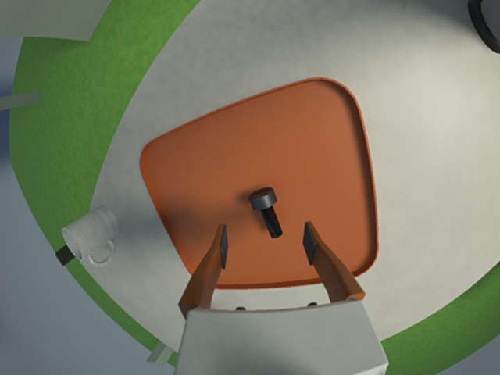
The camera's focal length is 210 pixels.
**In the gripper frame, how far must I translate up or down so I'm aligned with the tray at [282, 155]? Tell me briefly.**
Should be 1.9 inches up.

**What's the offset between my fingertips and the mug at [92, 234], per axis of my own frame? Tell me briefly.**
12.0 inches to the left, 3.7 inches down and 3.8 inches forward, relative to the hand.

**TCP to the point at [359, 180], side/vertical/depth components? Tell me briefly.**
You'd move 4.4 inches to the right, 1.1 inches up and 2.2 inches forward.

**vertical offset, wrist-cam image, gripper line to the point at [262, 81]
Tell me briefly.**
Move 5.1 inches up.

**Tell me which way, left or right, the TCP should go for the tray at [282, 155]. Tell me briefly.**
Right!

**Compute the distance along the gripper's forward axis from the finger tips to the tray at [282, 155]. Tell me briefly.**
The tray at [282, 155]: 3.2 inches.

